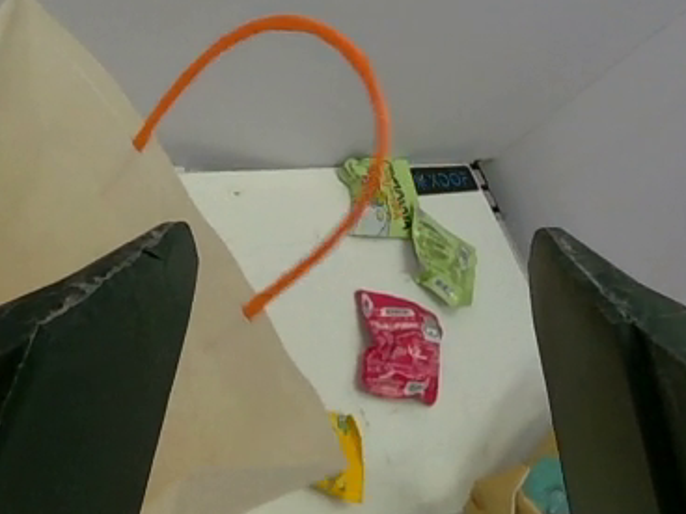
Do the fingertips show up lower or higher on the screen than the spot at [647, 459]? higher
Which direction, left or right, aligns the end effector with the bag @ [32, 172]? left
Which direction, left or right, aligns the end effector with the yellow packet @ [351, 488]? left
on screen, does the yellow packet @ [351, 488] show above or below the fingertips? below
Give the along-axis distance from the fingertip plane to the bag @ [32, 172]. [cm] 8.6
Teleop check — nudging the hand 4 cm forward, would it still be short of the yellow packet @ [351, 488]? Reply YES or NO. YES
